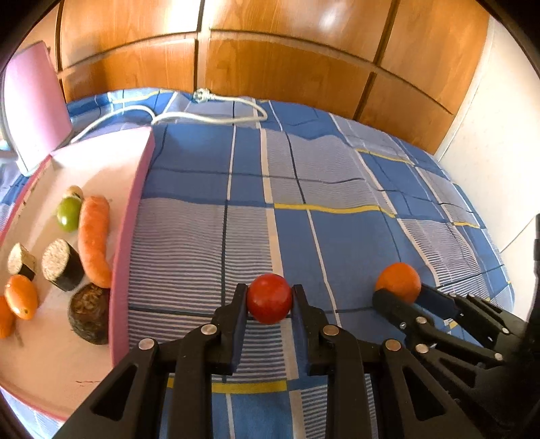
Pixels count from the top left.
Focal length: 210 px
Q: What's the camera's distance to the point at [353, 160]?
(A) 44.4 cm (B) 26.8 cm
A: B
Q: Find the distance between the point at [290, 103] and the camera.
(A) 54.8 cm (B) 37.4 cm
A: B
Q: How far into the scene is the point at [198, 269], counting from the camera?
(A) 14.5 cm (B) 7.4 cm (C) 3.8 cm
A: A
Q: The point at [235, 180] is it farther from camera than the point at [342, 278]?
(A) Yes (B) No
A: A
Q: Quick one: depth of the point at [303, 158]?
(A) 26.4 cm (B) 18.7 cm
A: A
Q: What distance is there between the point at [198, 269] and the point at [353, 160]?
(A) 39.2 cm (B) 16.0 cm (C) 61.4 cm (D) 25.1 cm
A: D
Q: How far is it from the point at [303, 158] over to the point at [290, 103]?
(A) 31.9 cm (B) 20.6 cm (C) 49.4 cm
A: B
